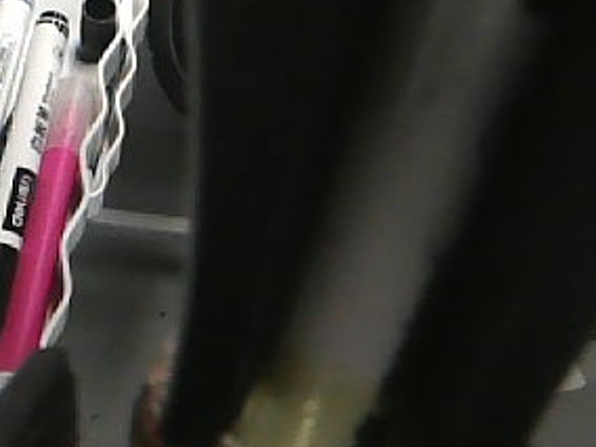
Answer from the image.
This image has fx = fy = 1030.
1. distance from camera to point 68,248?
39.9 centimeters
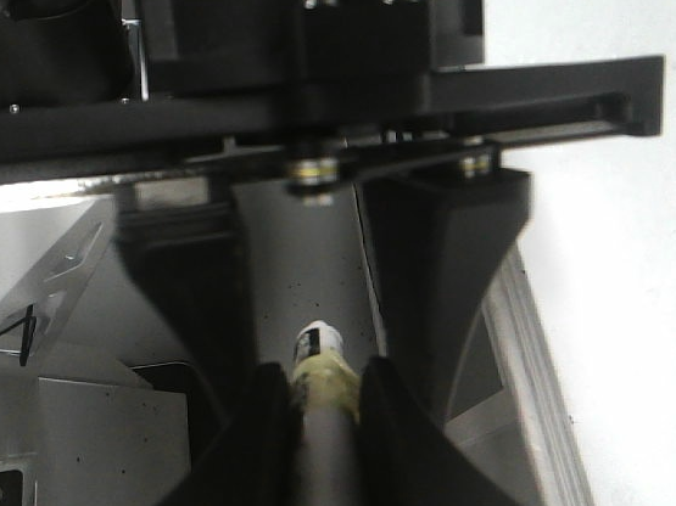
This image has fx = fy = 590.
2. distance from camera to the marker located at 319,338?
14.0 centimeters
